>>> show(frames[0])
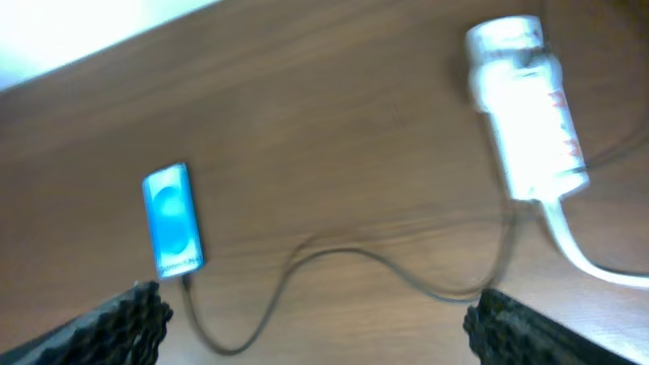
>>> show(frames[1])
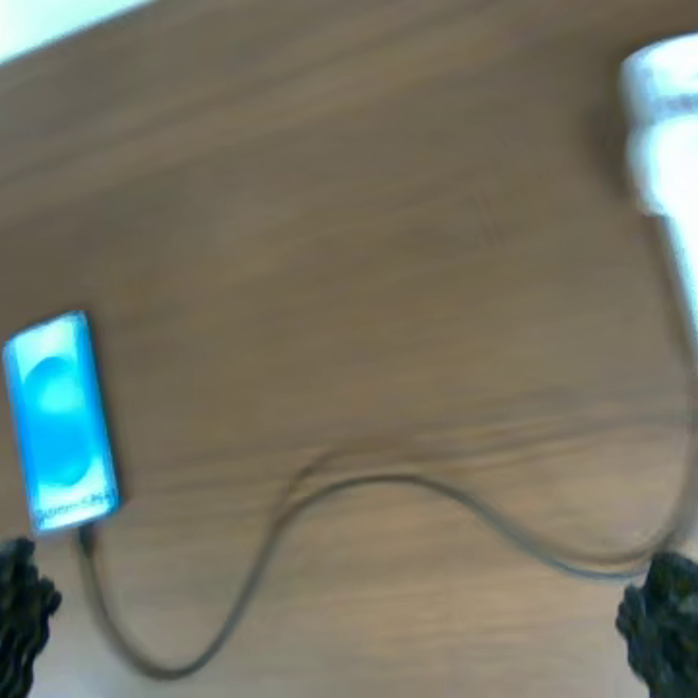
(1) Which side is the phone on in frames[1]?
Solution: left
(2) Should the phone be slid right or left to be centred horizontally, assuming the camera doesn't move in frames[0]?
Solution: right
